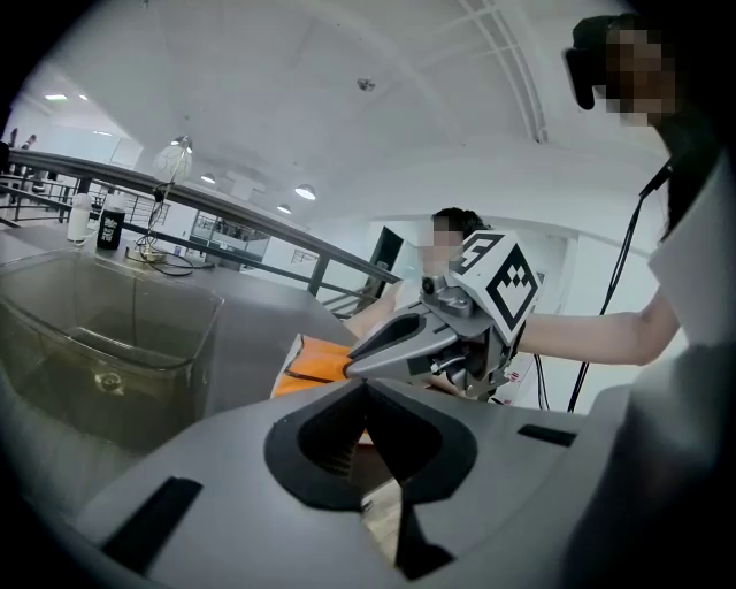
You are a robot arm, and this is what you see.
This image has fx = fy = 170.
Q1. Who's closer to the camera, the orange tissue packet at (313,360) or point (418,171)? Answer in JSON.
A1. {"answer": "orange tissue packet at (313,360)"}

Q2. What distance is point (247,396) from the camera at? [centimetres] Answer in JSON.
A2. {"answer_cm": 16.1}

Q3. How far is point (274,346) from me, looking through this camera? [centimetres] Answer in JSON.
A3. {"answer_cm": 28.1}

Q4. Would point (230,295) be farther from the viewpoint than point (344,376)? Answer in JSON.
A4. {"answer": true}

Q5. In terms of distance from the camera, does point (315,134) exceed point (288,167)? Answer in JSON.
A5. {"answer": false}

